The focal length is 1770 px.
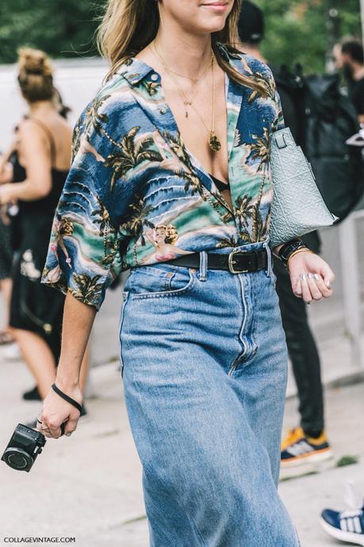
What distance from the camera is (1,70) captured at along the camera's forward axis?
48.4ft

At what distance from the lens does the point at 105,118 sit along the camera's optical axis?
4.04 metres

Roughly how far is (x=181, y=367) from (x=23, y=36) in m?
42.0

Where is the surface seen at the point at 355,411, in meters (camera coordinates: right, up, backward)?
(0.95, -0.76, -9.67)

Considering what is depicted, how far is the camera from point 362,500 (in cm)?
684

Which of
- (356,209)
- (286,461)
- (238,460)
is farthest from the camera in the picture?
(356,209)

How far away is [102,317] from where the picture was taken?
10882 millimetres

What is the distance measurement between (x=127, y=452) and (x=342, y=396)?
194cm

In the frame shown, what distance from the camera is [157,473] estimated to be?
3.97 metres

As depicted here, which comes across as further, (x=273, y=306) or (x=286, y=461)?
(x=286, y=461)

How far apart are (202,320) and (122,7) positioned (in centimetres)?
88

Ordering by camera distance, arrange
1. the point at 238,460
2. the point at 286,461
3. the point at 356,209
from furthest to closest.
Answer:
1. the point at 356,209
2. the point at 286,461
3. the point at 238,460

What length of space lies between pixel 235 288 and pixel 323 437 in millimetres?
4228

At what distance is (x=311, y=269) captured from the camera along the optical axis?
4334mm

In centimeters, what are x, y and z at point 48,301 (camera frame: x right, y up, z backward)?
(-71, -15, -945)

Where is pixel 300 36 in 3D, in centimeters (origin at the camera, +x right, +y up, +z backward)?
(325, 649, -4824)

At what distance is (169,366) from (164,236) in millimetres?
303

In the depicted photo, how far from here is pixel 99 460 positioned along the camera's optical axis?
339 inches

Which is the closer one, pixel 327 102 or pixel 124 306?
pixel 124 306

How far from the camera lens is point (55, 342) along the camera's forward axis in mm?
9831

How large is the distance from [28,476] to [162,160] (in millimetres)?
4463

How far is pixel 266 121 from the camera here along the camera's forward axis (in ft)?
14.5
